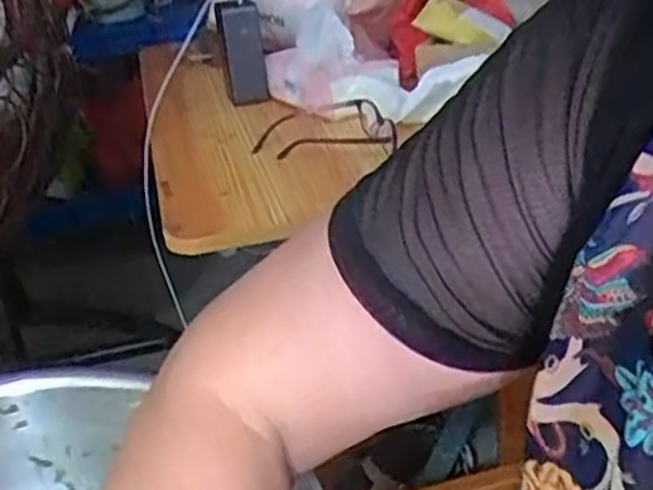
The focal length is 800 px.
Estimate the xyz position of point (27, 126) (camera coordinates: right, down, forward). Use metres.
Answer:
(-0.419, -0.166, 1.127)

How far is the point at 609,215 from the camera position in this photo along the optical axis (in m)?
0.23

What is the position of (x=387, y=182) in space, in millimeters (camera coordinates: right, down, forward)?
(23, -23, 297)

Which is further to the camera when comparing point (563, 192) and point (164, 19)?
point (164, 19)

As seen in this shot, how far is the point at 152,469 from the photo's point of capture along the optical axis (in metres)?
0.31

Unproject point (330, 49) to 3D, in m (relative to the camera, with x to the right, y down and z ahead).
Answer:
(0.005, -0.254, 1.036)

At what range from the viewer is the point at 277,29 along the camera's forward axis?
109.8 cm

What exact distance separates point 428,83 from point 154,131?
33.7cm

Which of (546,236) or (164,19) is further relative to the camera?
(164,19)

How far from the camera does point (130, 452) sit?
31.3 cm

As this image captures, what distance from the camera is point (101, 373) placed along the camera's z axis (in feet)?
2.03

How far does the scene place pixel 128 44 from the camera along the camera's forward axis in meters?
2.22

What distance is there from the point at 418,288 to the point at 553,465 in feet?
0.24

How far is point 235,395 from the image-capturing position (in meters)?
0.31

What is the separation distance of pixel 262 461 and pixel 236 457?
1.1 cm

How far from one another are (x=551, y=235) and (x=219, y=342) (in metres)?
0.14

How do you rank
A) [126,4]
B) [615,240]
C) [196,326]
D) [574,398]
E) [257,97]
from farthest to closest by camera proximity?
[126,4] > [257,97] > [196,326] > [574,398] > [615,240]

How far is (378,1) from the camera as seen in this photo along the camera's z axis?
1.10 meters

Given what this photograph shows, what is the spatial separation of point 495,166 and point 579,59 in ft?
0.13

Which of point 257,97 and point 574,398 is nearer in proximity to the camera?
point 574,398

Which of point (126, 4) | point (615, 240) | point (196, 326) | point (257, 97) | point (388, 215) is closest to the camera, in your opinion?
point (615, 240)

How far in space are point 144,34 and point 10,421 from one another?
1.85 metres

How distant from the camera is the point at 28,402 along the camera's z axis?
0.61 meters
